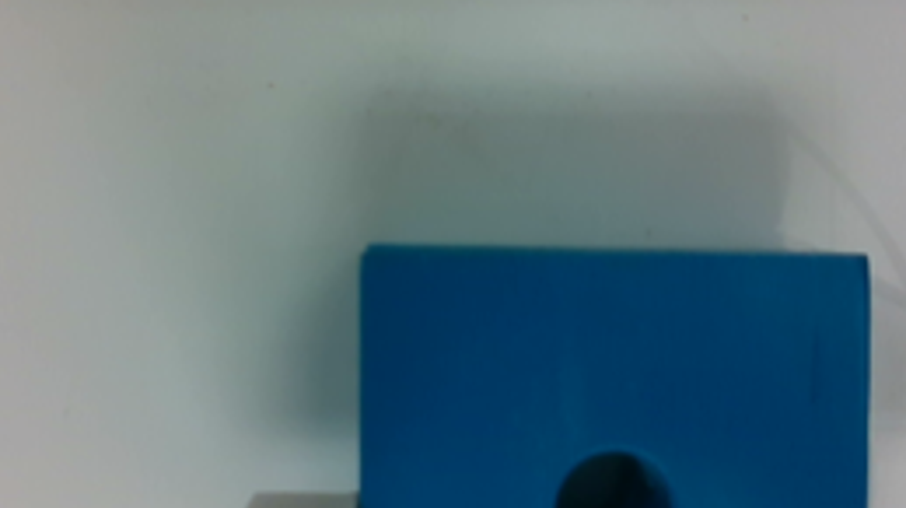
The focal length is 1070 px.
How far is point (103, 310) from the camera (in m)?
0.169
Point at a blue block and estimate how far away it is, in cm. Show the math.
Pixel: (617, 439)
Edges: (361, 456), (864, 465)
Span in pixels = sqrt((864 - 361)**2 + (465 - 456)**2) = 503 px
Real span ~ 6.7 cm
Distance = focal length * real span / span in pixels = 1070 * 6.7 / 503 = 14.3 cm
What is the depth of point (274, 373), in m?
0.170
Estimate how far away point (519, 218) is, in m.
0.170
